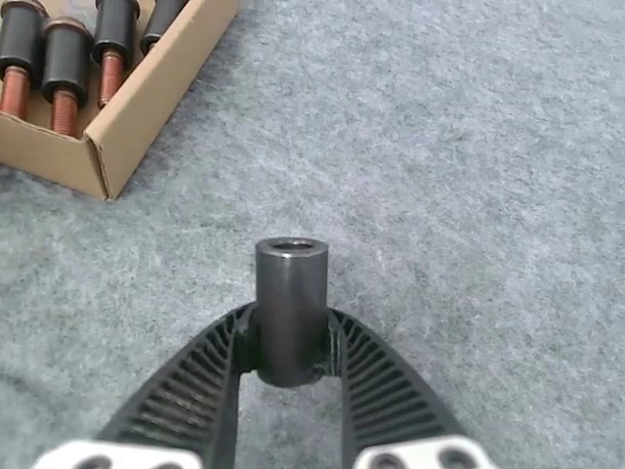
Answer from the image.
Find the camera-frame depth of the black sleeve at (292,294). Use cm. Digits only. 11.2
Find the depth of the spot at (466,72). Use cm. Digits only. 27.3
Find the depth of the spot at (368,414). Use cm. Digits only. 8.6
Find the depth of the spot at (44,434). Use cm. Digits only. 14.2
